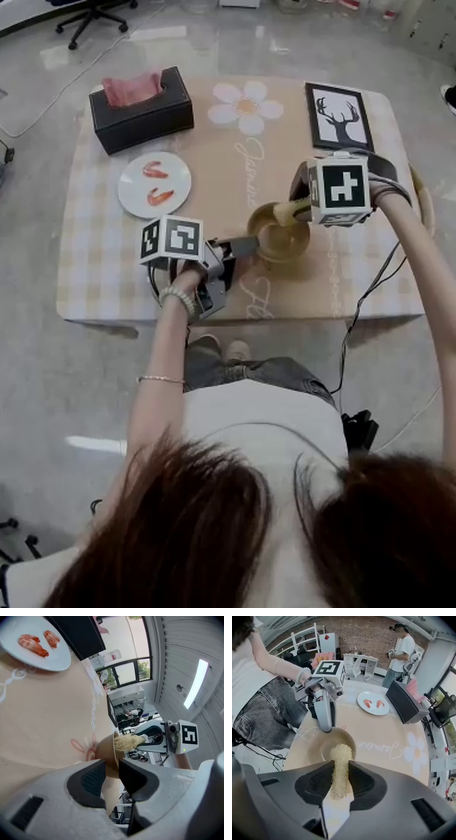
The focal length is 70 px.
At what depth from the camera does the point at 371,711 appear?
0.262 meters

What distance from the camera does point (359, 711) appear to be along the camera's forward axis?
0.879ft

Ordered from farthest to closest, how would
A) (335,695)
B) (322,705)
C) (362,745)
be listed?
1. (362,745)
2. (335,695)
3. (322,705)

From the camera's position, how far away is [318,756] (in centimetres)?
18.6

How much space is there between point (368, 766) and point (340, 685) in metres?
0.185

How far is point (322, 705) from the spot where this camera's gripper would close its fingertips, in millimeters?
115

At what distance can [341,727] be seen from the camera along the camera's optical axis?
23.3cm

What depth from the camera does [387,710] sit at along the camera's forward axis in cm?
26.2

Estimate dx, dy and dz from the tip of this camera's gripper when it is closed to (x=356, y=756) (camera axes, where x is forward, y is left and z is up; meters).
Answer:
(0.085, -0.049, -0.033)

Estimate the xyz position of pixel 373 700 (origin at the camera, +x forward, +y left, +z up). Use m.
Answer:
(0.296, -0.145, 0.134)

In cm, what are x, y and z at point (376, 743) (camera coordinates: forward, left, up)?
(21.1, -11.0, -5.1)

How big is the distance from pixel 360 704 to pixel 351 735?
147mm

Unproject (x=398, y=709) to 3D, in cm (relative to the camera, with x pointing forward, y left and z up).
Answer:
(26.4, -26.8, 9.1)

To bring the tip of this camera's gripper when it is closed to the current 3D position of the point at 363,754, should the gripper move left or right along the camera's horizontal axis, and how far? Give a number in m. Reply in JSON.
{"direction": "right", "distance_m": 0.072}

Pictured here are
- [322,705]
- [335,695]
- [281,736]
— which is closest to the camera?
[322,705]

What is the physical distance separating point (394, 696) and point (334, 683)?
0.316 metres

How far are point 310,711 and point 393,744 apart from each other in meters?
0.359

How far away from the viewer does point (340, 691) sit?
0.173 meters

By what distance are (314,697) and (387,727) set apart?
27.1 centimetres

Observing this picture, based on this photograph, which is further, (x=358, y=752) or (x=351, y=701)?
(x=351, y=701)

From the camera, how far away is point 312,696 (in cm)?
17.8

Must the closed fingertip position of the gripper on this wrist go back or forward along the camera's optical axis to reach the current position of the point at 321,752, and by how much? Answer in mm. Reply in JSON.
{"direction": "forward", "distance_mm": 86}

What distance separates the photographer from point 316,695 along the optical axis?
0.140 m

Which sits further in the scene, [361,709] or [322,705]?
[361,709]

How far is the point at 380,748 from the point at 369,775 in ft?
0.565

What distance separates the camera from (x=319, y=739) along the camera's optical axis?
0.659 ft

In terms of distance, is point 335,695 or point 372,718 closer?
point 335,695
